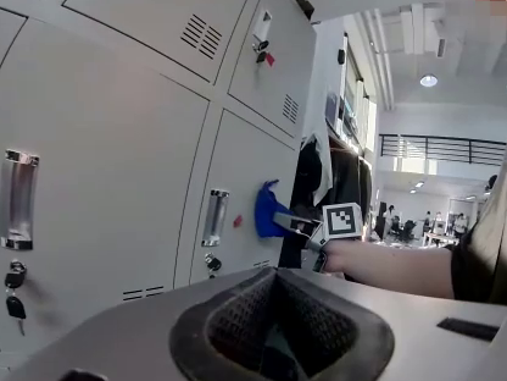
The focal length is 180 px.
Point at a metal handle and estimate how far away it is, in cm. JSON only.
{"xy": [217, 204], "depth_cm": 33.2}
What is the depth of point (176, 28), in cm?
21.9
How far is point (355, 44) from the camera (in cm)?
321.9
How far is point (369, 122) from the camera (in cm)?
424.4
